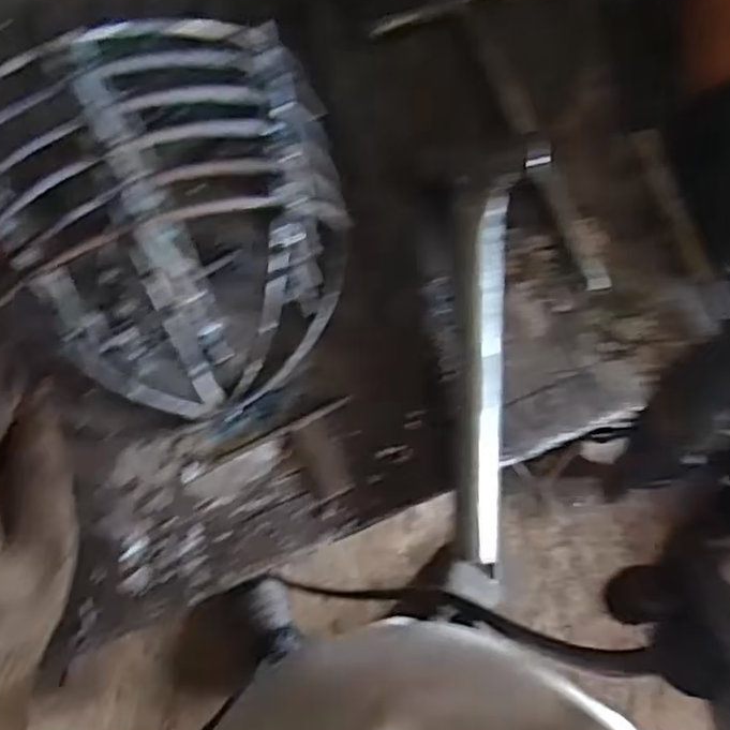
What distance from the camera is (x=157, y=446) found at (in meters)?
0.401

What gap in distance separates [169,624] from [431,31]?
1076 millimetres

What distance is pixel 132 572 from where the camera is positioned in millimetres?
381

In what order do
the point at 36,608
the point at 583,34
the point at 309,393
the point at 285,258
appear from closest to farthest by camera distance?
the point at 36,608 < the point at 285,258 < the point at 309,393 < the point at 583,34

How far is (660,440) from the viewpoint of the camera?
25.2cm

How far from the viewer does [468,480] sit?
393mm

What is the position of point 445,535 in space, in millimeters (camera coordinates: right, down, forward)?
(136, 290, 1236)

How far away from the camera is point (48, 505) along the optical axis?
1.005ft

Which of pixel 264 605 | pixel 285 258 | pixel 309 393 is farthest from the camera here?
pixel 264 605

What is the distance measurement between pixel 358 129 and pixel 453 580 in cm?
93.8

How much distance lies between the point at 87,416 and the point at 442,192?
249 millimetres

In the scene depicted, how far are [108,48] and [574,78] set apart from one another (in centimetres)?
29.9

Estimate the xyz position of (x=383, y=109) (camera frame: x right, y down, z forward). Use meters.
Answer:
(0.011, -0.161, 0.447)

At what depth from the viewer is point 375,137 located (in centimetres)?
44.4

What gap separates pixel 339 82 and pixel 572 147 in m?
0.156

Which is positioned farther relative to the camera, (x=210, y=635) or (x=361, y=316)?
(x=210, y=635)

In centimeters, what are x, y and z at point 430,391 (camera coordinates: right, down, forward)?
(3.7, 1.5, 40.9)

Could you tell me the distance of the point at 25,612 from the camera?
291mm

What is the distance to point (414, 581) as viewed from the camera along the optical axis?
4.001ft

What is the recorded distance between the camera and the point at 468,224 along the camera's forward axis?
0.420 m

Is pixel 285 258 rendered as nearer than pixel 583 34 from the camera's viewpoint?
Yes

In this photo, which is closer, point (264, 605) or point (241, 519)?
point (241, 519)

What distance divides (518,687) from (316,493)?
13.9 centimetres
